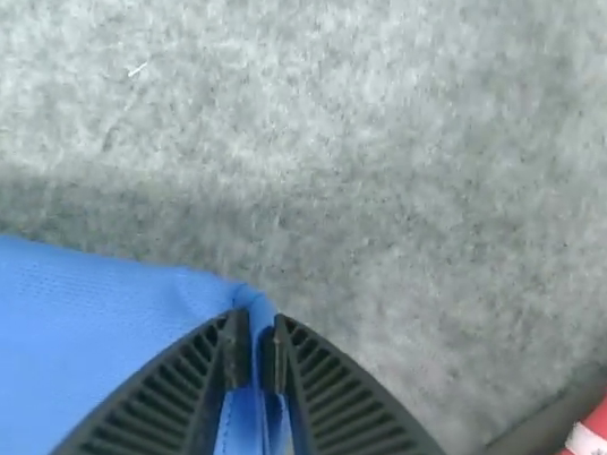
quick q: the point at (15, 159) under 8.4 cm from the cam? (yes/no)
No.
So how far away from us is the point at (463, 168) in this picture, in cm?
20.0 cm.
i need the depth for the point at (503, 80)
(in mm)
202 mm.
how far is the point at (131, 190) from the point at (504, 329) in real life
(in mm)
153 mm.
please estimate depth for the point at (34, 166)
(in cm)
18.2 cm.
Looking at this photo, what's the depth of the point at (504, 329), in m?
0.202 m.
